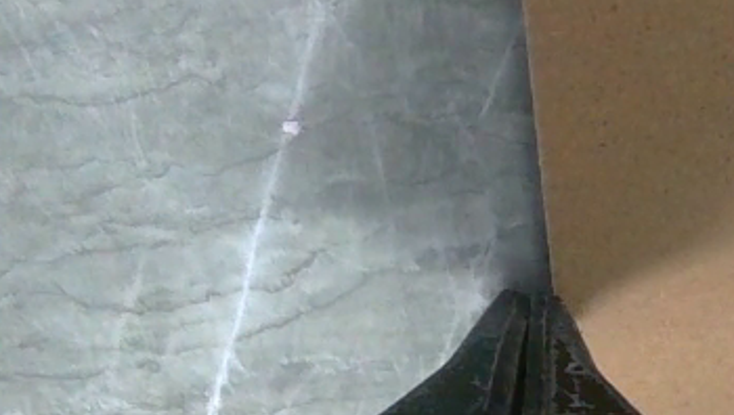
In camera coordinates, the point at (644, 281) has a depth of 5.6 inches.
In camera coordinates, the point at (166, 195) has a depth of 5.6 inches.
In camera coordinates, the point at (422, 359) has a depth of 6.5 inches.
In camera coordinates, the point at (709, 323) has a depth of 5.8 inches.
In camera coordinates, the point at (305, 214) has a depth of 5.6 inches.
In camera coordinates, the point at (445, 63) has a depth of 4.7 inches.
